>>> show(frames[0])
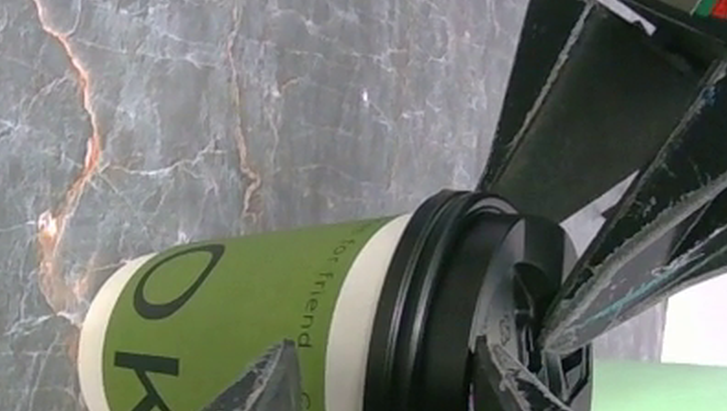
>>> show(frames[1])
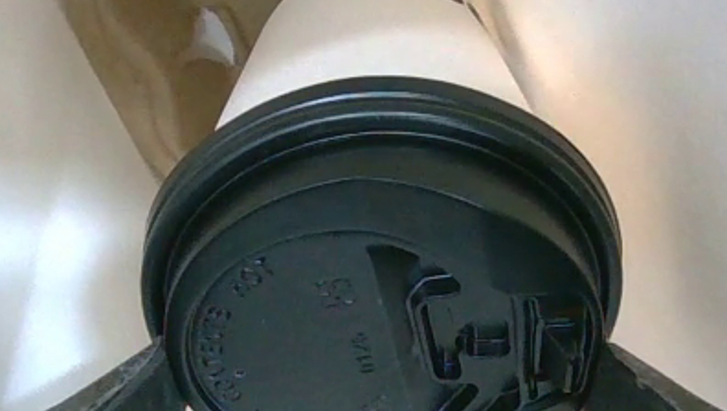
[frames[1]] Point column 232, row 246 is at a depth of 4.9 in.
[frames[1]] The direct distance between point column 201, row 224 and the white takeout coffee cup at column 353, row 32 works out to 2.3 in.
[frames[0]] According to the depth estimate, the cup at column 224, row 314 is 7.2 in from the camera.
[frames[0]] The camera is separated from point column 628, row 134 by 8.7 in.
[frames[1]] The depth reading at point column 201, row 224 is 5.2 in.
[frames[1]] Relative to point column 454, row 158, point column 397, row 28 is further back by 1.5 in.
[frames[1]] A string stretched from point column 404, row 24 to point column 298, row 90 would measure 1.8 in.
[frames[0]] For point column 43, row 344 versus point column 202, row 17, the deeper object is point column 202, row 17.
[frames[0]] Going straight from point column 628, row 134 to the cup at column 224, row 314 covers 4.8 in.
